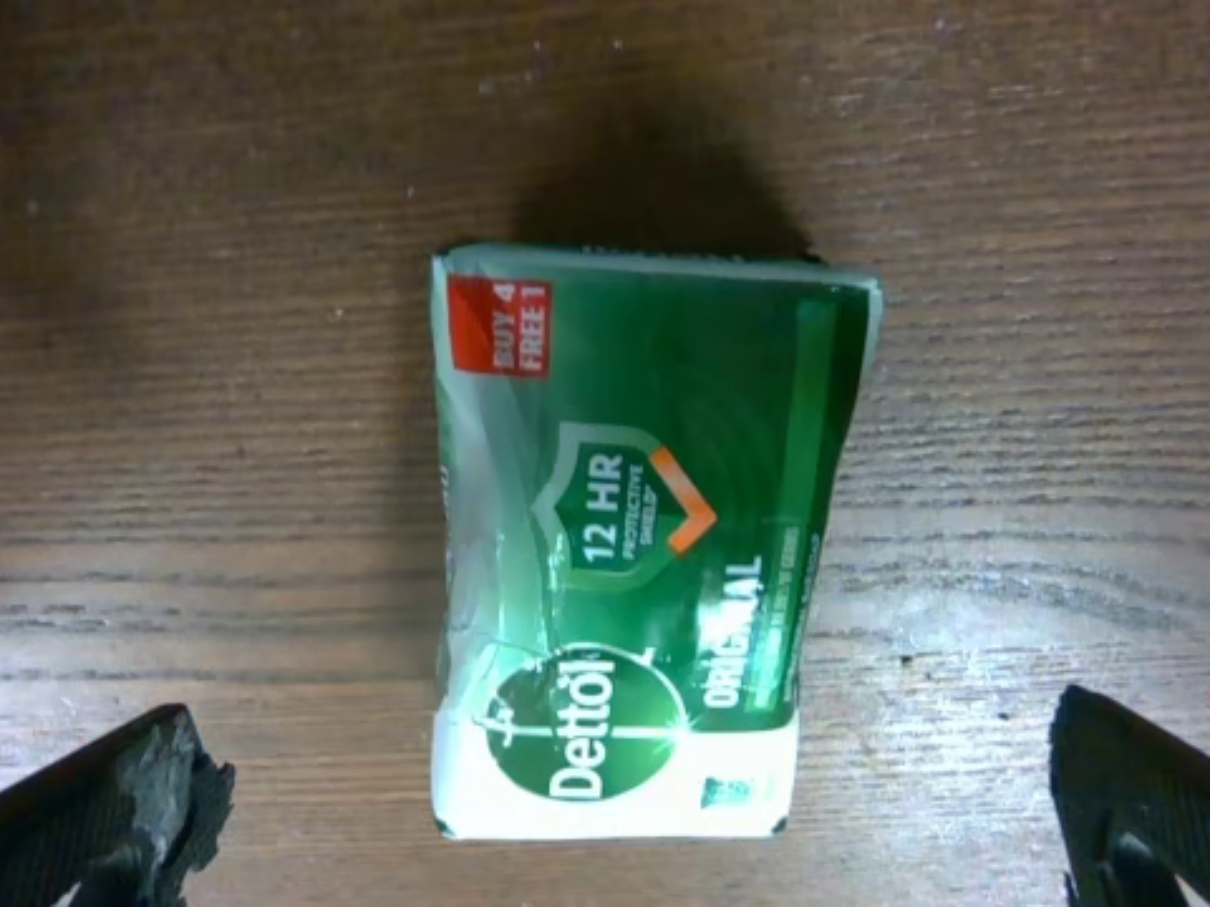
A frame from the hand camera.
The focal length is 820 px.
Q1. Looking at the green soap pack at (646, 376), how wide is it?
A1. 4.8 cm

